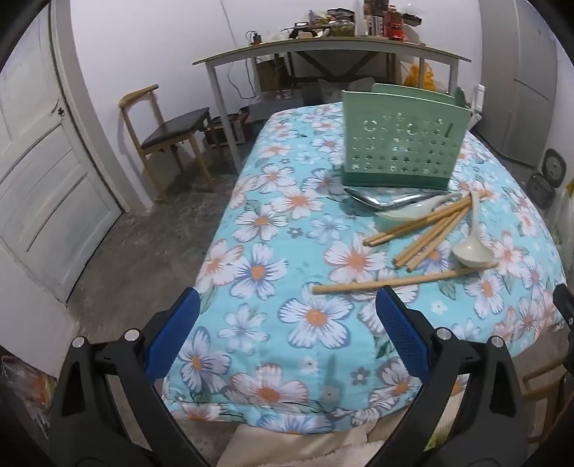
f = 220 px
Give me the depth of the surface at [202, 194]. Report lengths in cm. 119.7
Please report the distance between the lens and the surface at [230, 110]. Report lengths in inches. 71.1
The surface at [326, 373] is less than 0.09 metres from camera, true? No.
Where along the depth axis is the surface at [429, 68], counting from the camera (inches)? 46.0
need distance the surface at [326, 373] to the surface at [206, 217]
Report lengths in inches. 40.3
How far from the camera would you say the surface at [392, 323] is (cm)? 8.7
